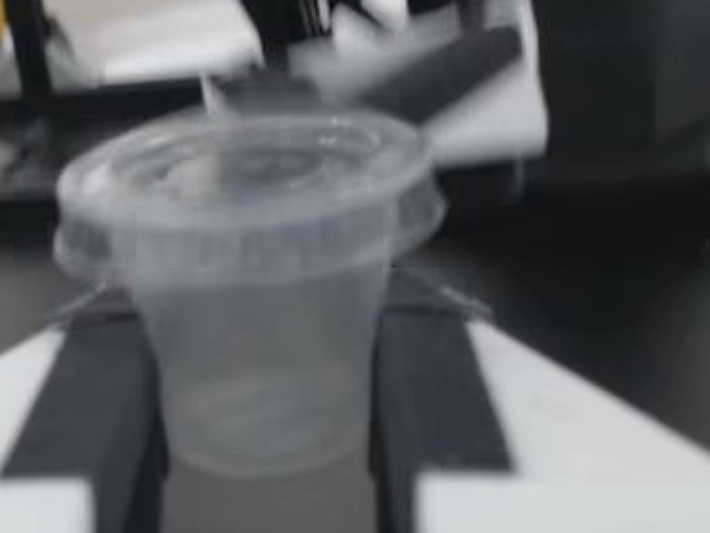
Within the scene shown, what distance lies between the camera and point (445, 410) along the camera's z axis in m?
0.083

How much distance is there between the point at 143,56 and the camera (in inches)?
30.87

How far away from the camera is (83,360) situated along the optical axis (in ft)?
0.297

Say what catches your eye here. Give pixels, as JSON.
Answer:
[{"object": "cup", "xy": [251, 299]}]

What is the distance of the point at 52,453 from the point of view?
2.99 inches

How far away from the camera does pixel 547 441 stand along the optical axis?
0.078 m

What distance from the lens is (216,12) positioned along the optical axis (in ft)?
2.688
